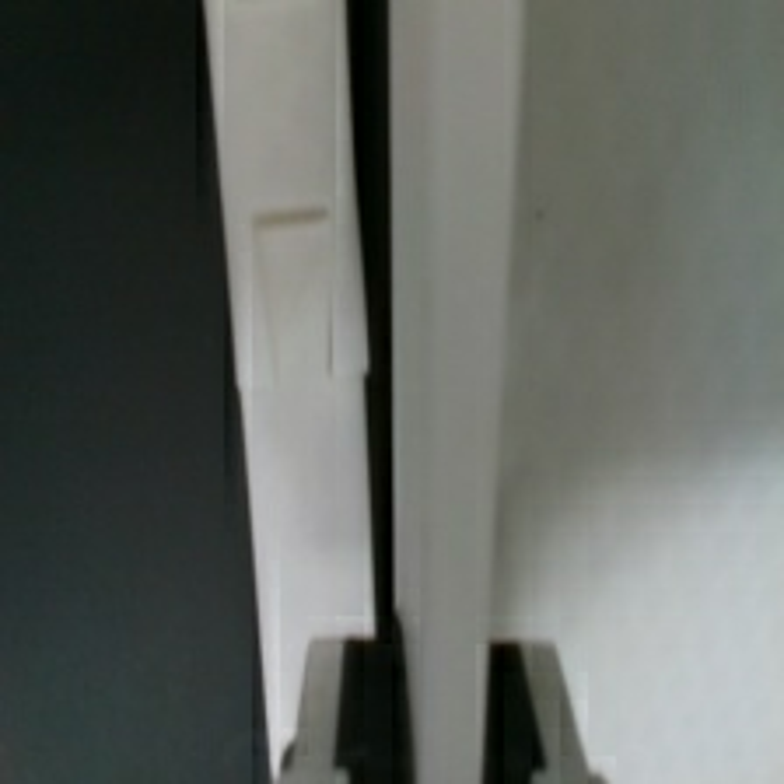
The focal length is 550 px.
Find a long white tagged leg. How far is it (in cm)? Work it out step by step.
Position in the image: (278, 68)
Endpoints: (242, 388), (361, 380)
Span in the image = √((361 − 242)² + (388 − 380)²) = 119 px
Physical span ≈ 2.0 cm
Depth = focal length × physical span / span in the image = 550 × 2.0 / 119 = 9.2 cm
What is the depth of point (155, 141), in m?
0.111
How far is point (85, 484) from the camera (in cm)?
12.1
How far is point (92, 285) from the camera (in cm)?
11.4
